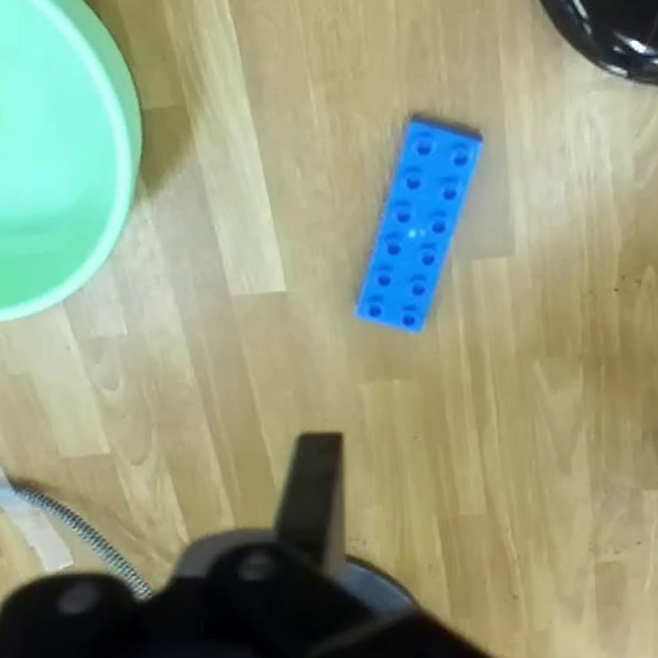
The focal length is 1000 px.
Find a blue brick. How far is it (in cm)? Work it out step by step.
Pixel: (419, 224)
Edges: (391, 328), (447, 124)
Apparent size = sqrt((447 - 391)^2 + (328 - 124)^2) = 212 px
True size ≈ 9.8 cm
Distance from the camera = focal length * true size / apparent size = 1000 * 9.8 / 212 = 46.2 cm
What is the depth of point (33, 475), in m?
0.524
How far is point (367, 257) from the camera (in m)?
0.461
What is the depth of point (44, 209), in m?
0.445
